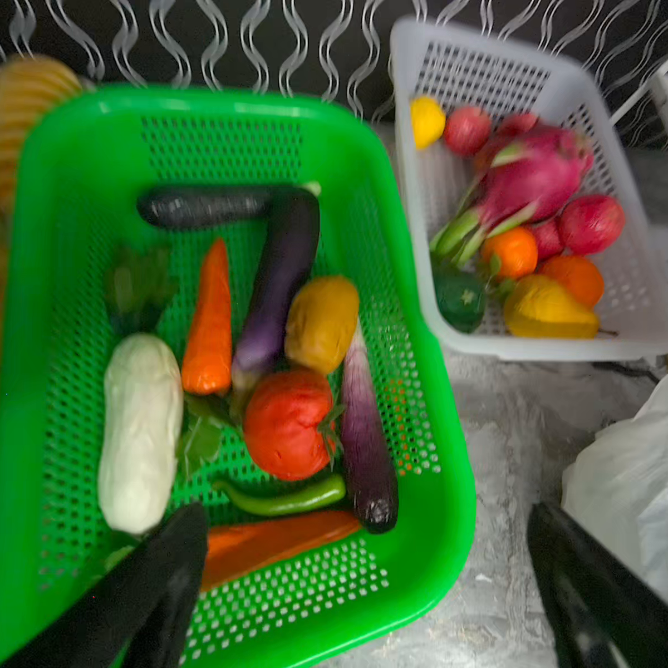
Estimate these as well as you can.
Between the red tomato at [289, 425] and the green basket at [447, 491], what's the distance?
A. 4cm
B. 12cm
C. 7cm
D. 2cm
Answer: B. 12cm
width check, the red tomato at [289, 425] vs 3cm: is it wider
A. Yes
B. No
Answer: A. Yes
